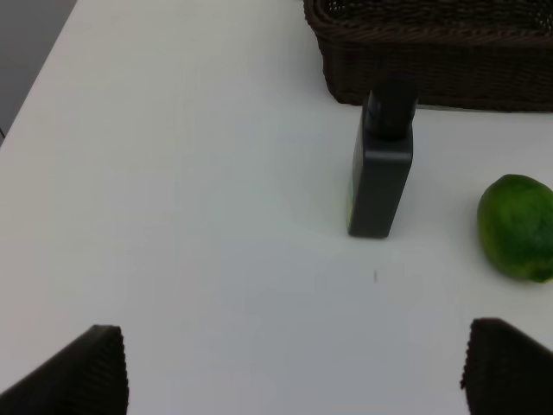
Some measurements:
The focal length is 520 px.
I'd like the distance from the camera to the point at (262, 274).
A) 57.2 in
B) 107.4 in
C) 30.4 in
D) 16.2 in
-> D
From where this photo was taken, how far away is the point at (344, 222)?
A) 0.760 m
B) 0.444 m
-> B
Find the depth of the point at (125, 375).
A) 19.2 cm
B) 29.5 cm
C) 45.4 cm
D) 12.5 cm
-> D
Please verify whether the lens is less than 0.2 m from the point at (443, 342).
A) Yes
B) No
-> B
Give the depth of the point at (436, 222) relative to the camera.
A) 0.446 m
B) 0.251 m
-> A
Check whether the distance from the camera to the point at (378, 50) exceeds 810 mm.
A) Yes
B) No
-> B
